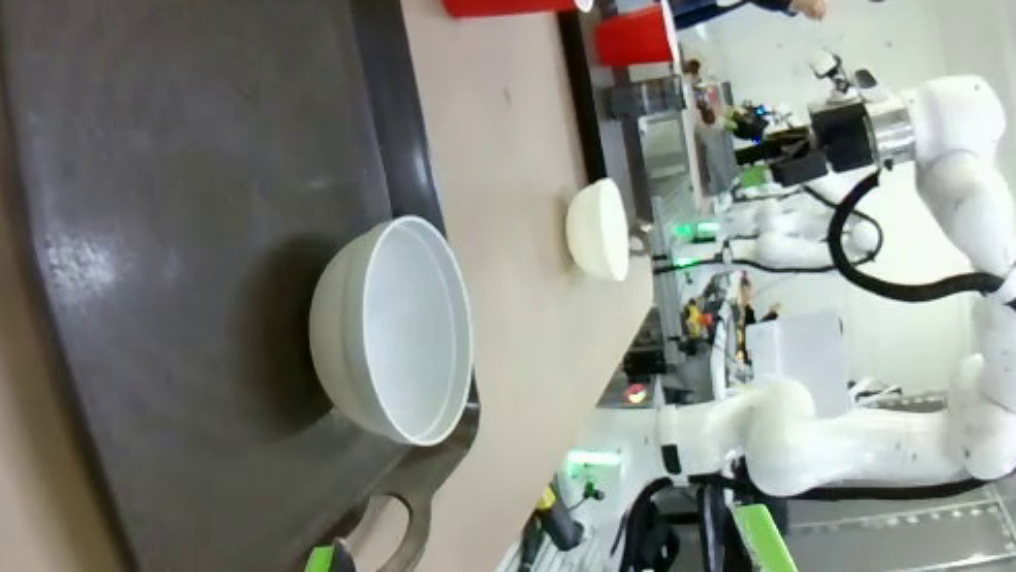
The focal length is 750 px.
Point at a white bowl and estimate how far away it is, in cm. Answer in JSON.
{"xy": [597, 215], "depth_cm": 77.3}
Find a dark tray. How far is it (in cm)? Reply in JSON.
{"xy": [211, 133], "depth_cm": 30.4}
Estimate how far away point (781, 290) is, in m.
3.39
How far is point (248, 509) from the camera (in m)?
0.30
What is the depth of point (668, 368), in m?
2.98
